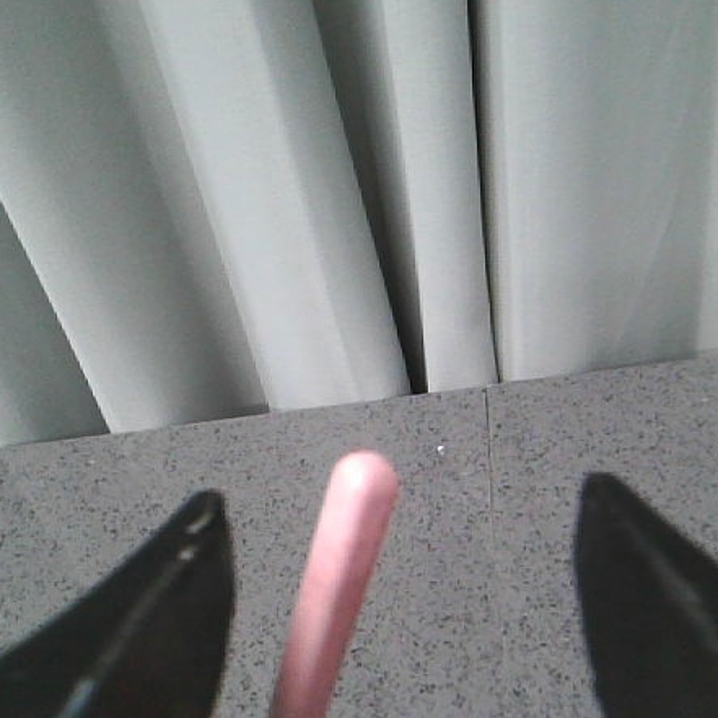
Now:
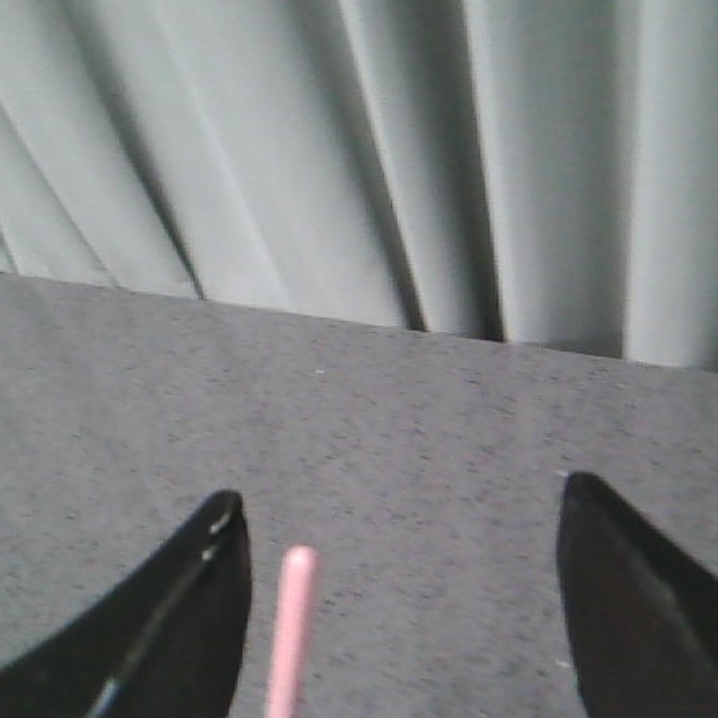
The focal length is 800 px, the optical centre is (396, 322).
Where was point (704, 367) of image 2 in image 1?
[181, 423]
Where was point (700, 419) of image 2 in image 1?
[162, 474]
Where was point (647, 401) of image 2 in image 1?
[113, 471]
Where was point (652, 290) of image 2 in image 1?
[92, 354]
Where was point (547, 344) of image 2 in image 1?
[32, 441]
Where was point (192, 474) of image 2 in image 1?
out of view
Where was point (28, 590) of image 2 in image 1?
out of view
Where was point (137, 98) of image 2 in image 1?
out of view
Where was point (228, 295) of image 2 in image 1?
out of view
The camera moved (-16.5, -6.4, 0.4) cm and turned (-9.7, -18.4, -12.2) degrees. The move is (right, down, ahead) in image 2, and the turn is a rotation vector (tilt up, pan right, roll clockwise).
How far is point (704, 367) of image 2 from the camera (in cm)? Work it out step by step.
Same point in image 1: (181, 423)
Lens distortion: small
With the camera's turn undone = (181, 423) rotated by (9.7, 18.4, 12.2) degrees = (440, 267)
Shift in x = 440 − 704 = -264 px
Pixels from centre = 440 − 396 = 44 px
Depth = (focal length × move right − pixels from centre × move ahead) / shift = (800 × (-16.5) − 44 × 0.4) / (-264) = (-13200 − 17.6) / (-264) = -13217.6 / (-264) = 50.1 cm
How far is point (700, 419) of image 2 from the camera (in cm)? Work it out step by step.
Same point in image 1: (162, 474)
Lens distortion: small
With the camera's turn undone = (162, 474) rotated by (9.7, 18.4, 12.2) degrees = (414, 310)
Shift in x = 414 − 700 = -286 px
Pixels from centre = 414 − 396 = 18 px
Depth = (focal length × move right − pixels from centre × move ahead) / shift = (800 × (-16.5) − 18 × 0.4) / (-286) = (-13200 − 7.2) / (-286) = -13207.2 / (-286) = 46.2 cm
